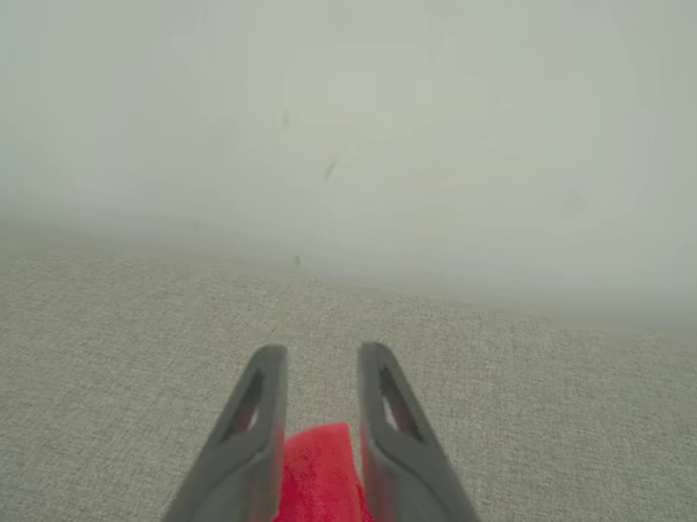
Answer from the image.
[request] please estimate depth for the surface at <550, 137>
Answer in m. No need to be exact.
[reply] around 0.39 m
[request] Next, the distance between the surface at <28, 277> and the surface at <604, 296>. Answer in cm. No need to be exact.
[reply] around 41 cm
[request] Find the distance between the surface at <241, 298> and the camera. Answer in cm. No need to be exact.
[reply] around 33 cm
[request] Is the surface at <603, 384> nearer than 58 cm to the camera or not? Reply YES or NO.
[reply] YES
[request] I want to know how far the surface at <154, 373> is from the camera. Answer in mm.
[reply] around 270 mm
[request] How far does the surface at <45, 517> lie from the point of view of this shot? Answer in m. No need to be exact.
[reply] around 0.20 m
